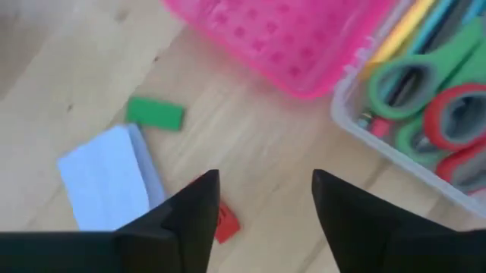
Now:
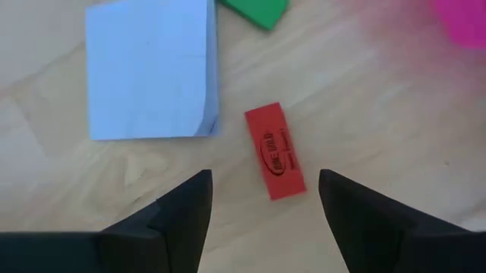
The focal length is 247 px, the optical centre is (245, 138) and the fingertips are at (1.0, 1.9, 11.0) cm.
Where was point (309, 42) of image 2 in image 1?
[207, 126]
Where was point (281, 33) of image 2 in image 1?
[188, 127]
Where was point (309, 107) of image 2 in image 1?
[225, 167]
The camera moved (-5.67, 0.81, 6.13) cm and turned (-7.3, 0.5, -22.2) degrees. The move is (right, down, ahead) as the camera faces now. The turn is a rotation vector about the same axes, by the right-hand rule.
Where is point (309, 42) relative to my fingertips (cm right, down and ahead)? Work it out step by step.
Same point in image 1: (207, 126)
Lens distortion: small
With the camera's turn undone = (207, 126) rotated by (7.3, -0.5, 22.2) degrees = (218, 81)
Disparity in x = 218 - 309 = -91 px
Pixels from centre = 218 - 245 = -27 px
Depth = (focal length * move right - pixels from centre * move ahead) / disparity = (247 * (-5.67) - (-27) * 6.13) / (-91) = (-1400.49 - (-165.51)) / (-91) = -1234.98 / (-91) = 13.6 cm
Right of the camera = (x - centre x) * depth / focal length = (309 - 245) * 13.6 / 247 = 3.5 cm
Down from the camera = (y - centre y) * depth / focal length = (42 - 138) * 13.6 / 247 = -5.3 cm
From the fingertips = (right, down, depth) - fingertips = (3.5, -5.3, 13.6) - (1.0, 1.9, 11.0) = (2.5, -7.2, 2.6) cm
Between the fingers? no
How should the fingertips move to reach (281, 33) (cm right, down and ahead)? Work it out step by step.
Same point in image 1: (188, 127)
Lens distortion: small
With the camera's turn undone = (188, 127) rotated by (7.3, -0.5, 22.2) degrees = (199, 74)
Disparity in x = 199 - 281 = -82 px
Pixels from centre = 199 - 245 = -46 px
Depth = (focal length * move right - pixels from centre * move ahead) / disparity = (247 * (-5.67) - (-46) * 6.13) / (-82) = (-1400.49 - (-281.98)) / (-82) = -1118.51 / (-82) = 13.6 cm
Right of the camera = (x - centre x) * depth / focal length = (281 - 245) * 13.6 / 247 = 2.0 cm
Down from the camera = (y - centre y) * depth / focal length = (33 - 138) * 13.6 / 247 = -5.8 cm
From the fingertips = (right, down, depth) - fingertips = (2.0, -5.8, 13.6) - (1.0, 1.9, 11.0) = (1.0, -7.7, 2.6) cm
Between the fingers? no
